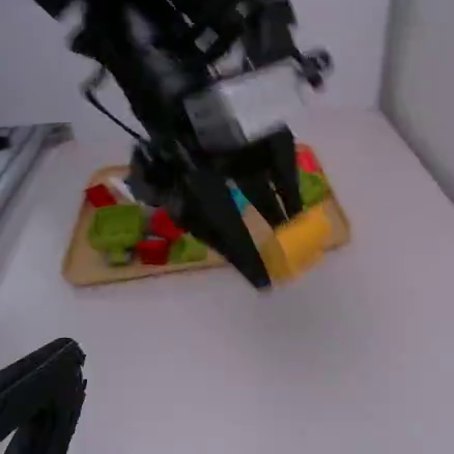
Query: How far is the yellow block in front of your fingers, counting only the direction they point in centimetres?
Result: About 11.1 centimeters.
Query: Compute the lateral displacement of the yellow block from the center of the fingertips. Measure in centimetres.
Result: Right 1.0 centimeters.
